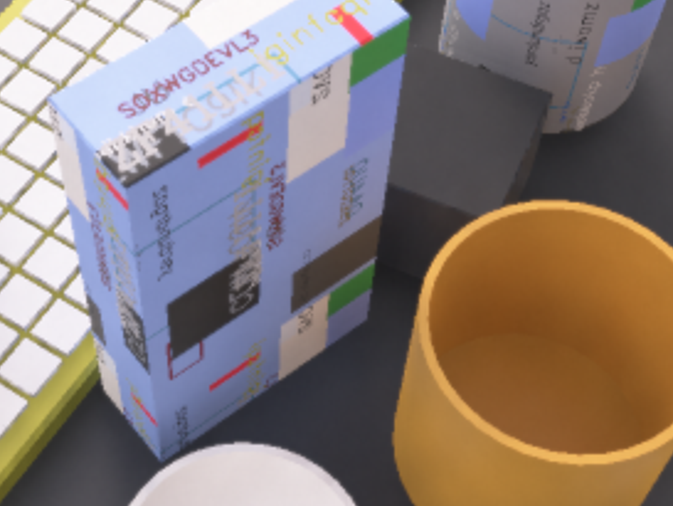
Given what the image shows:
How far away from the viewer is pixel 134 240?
364 millimetres

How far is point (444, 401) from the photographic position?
1.353ft

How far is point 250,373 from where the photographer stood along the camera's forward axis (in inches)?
18.97

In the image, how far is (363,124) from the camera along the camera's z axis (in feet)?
1.329

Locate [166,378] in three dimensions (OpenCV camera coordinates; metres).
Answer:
(-0.053, 0.039, 0.439)

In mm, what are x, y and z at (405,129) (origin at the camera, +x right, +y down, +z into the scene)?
(24, -44, 502)

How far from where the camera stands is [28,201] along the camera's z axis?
52.0 cm

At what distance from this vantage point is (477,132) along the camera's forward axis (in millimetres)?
503

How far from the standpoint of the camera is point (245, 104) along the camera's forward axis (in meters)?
0.359

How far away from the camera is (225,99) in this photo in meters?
0.359

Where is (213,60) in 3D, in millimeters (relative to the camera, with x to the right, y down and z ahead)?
(-32, -50, 366)

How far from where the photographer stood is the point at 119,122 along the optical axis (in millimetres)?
354
